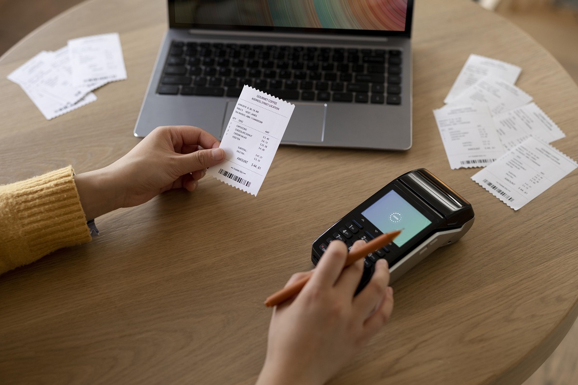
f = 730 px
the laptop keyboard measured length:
27 cm.
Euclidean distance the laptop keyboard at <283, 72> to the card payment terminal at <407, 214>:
25 cm.
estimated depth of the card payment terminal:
68 cm.
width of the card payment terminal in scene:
8 cm.
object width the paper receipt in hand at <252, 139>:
5 cm.
